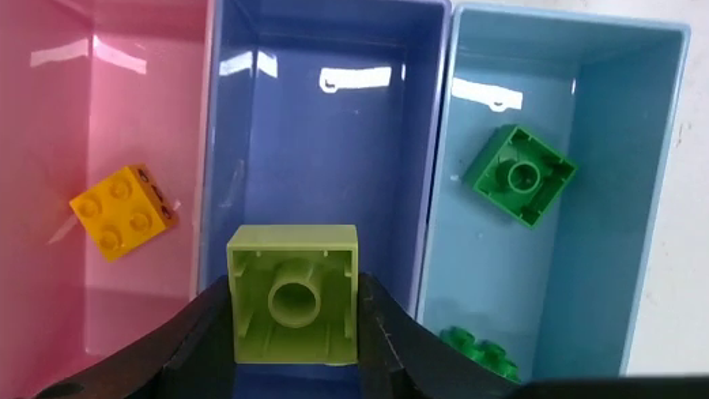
**To be centred horizontally in the shot, must the pink container @ (56, 78) move to the right or to the left?**
right

**Along the horizontal axis of the image, is the orange lego @ (123, 211) left or right of the light blue container @ (587, 64)?**
left

**Ignoring horizontal offset, is the blue-purple container @ (328, 91) down or up from the orange lego @ (123, 211) in the frame?**
up

**For a robot that picked up the blue-purple container @ (328, 91), which way would it carry it to reach the orange lego @ (123, 211), left or right in the frame?**
left

**versus the pale yellow-green lego @ (293, 275), is the orange lego @ (123, 211) farther or closer in camera depth?**
farther

**Using the wrist camera's axes, express the position of the pale yellow-green lego @ (293, 275) relative to the blue-purple container @ (328, 91) as left/right, up/down and forward/back distances. A rough figure will do.**
11 millimeters to the left; 69 millimeters down; 112 millimeters back

